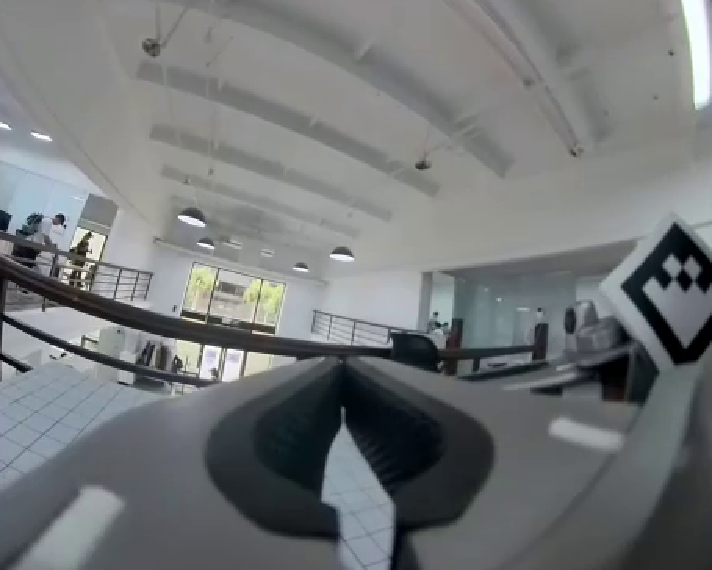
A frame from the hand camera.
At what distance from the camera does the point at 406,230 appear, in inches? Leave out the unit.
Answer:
205.6
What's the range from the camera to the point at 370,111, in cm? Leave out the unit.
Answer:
266.4
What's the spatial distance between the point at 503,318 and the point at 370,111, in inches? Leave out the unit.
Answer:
184.2
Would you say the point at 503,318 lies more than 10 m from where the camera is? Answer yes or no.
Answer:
No.
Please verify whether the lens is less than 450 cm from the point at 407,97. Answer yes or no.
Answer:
Yes.
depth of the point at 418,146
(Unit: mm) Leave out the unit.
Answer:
3253
